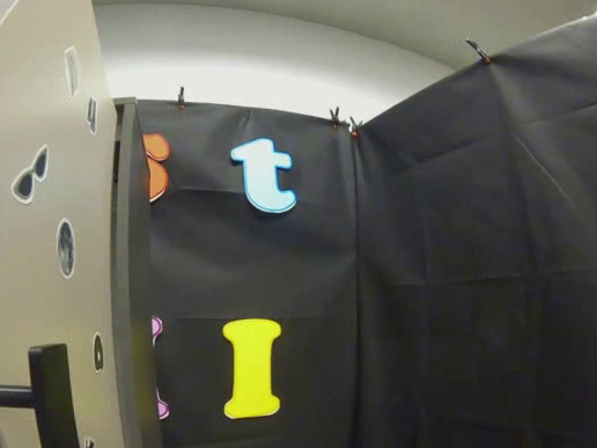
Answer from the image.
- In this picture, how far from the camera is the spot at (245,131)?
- approx. 1.070 m
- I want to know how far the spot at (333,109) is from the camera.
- approx. 1.291 m
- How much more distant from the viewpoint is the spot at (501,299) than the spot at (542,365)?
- approx. 0.123 m
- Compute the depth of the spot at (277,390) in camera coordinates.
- approx. 0.871 m
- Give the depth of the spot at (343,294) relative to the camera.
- approx. 1.029 m
